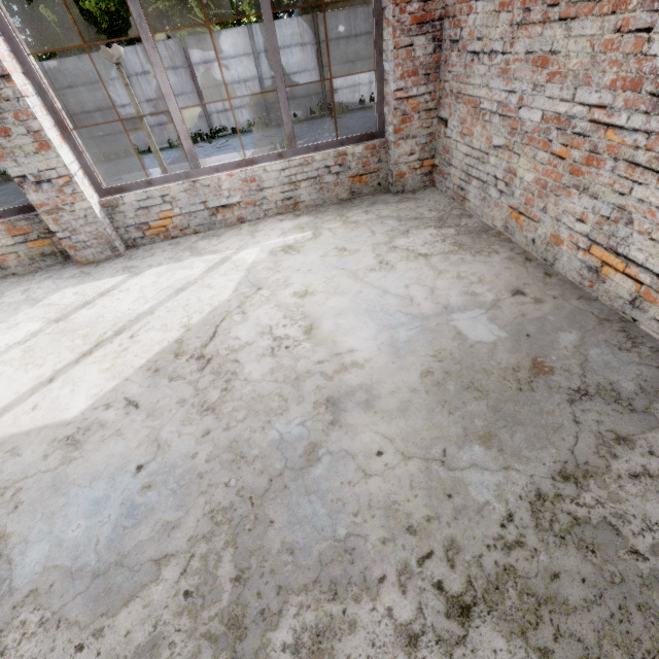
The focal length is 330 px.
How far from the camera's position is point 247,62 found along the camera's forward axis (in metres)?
15.0

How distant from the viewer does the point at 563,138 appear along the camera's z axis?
262cm

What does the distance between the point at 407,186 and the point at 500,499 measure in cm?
430

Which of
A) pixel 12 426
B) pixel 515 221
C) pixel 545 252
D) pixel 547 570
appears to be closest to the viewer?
pixel 547 570

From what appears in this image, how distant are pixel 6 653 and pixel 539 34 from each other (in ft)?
16.6

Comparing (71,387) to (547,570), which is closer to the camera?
(547,570)

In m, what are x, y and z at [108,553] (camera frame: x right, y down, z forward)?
(-1.18, 1.20, 1.77)

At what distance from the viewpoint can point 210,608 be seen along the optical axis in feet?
5.03

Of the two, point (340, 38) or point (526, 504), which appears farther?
point (340, 38)

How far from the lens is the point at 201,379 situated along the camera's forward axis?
8.59 feet

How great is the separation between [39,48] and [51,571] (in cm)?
2642

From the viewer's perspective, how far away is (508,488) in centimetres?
174

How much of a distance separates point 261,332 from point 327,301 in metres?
0.70

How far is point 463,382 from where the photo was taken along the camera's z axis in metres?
2.26

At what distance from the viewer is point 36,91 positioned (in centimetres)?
353

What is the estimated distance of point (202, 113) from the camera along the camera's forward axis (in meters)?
15.8

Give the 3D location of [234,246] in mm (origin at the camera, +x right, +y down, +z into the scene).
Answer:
(-1241, -1080, 4293)

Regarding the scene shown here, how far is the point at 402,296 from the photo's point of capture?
306 centimetres

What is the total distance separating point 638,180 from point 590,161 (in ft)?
1.33

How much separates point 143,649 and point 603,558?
2.09 metres

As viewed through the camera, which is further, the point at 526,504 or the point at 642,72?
the point at 642,72

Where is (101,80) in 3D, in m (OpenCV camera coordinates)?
(-9.84, -10.73, 14.22)

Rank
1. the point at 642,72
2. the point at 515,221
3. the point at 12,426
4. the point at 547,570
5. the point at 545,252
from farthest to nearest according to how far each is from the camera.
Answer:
the point at 515,221 > the point at 545,252 > the point at 12,426 > the point at 642,72 > the point at 547,570
